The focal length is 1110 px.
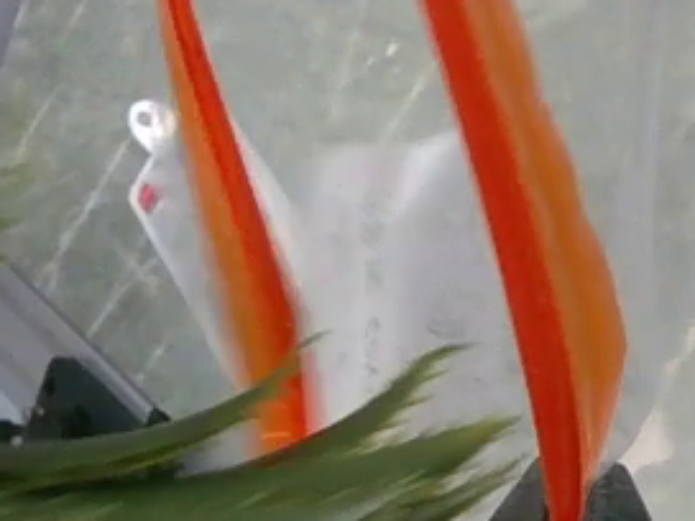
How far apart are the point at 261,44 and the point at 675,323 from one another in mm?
270

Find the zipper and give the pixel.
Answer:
(504,118)

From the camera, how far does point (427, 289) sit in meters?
0.461

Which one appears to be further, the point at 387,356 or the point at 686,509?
the point at 387,356

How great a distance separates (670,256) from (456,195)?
0.349ft

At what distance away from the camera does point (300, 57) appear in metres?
0.538

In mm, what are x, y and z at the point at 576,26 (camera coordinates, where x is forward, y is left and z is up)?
(421, -87, 89)

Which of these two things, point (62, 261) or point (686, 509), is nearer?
point (686, 509)

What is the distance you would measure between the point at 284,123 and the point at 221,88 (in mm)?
54

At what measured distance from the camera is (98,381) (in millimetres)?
617

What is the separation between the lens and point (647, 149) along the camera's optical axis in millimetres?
390

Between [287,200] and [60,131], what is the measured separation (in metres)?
0.203

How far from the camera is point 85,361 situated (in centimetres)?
63.6

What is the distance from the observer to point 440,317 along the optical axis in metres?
0.455

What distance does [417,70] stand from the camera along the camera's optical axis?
481 millimetres

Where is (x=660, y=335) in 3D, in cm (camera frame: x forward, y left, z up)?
(37.7, -10.9, -2.6)

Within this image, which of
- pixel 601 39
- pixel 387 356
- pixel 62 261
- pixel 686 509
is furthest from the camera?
pixel 62 261

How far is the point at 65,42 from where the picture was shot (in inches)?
27.18
